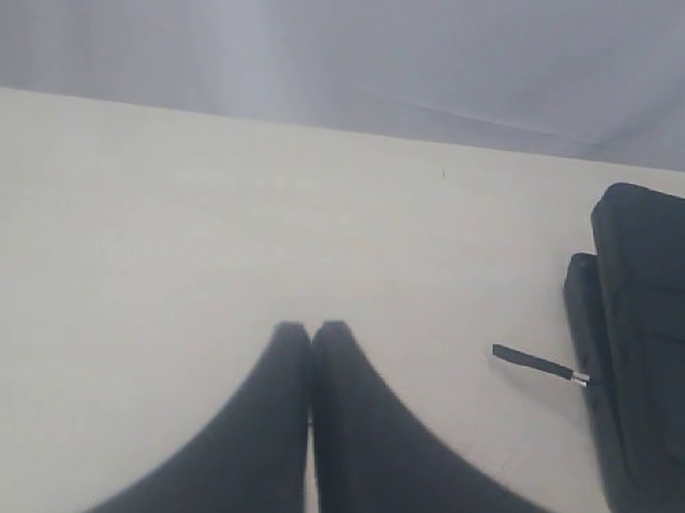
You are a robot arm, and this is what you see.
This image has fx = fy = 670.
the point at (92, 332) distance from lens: 0.390 m
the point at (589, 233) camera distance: 0.569 m
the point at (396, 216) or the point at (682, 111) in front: the point at (396, 216)
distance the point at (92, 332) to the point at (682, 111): 0.956 m
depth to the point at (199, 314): 0.415 m
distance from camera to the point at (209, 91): 0.944 m
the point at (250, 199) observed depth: 0.525 m
